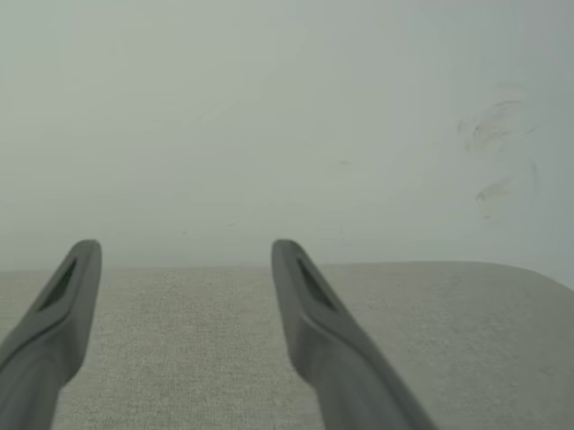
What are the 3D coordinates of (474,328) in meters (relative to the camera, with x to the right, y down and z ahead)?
(0.151, 0.094, 0.393)

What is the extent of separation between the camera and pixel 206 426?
0.854 feet

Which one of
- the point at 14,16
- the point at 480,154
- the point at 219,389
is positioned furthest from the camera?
the point at 480,154

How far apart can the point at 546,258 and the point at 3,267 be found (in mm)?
842

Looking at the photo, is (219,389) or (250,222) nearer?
(219,389)

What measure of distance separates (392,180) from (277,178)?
15.8 centimetres

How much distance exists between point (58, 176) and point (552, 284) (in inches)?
24.45

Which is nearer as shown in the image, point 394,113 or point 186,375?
point 186,375

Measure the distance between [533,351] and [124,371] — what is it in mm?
311

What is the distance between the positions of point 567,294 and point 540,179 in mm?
246

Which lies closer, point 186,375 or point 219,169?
point 186,375

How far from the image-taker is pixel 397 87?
0.608 m

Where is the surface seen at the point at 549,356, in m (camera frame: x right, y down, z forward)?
(0.193, 0.107, 0.366)

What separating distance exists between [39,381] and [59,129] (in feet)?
1.926

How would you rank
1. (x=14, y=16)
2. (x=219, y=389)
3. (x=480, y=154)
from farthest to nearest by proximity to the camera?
1. (x=480, y=154)
2. (x=14, y=16)
3. (x=219, y=389)

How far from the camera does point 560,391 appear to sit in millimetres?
328

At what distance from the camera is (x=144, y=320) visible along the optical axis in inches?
14.15

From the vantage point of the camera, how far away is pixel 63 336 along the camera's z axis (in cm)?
7.5

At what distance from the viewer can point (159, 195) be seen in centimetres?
61.2

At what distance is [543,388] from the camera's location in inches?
13.02

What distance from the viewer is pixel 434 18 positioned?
1.919 feet

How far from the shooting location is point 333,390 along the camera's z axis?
7.7 centimetres

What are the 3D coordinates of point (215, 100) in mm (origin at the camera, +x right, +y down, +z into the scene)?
(-96, -155, 579)
